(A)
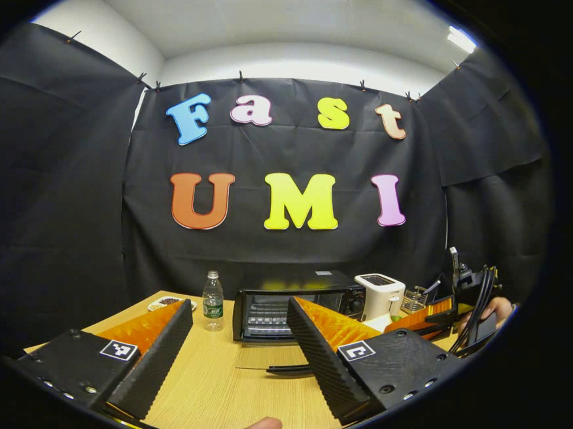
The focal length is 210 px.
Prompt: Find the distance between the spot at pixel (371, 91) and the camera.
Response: approx. 115.1 cm

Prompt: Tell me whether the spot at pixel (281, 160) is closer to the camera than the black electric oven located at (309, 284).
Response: nope

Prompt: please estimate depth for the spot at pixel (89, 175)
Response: approx. 59.2 cm

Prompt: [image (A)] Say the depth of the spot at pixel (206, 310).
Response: approx. 51.8 cm

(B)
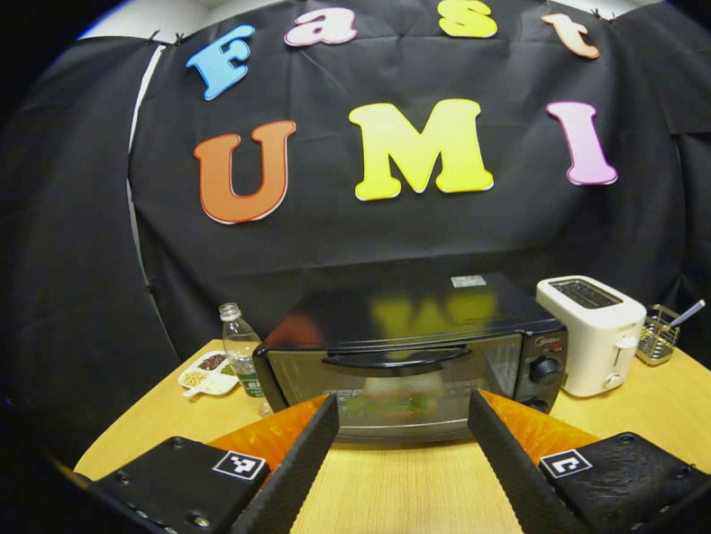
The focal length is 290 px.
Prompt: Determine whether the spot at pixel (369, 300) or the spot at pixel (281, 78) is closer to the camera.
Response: the spot at pixel (369, 300)

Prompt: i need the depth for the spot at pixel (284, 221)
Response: approx. 74.7 cm

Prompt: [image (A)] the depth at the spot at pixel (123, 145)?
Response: approx. 76.8 cm

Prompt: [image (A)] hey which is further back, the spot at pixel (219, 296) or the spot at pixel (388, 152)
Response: the spot at pixel (388, 152)

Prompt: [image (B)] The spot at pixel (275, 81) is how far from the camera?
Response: approx. 67.4 cm

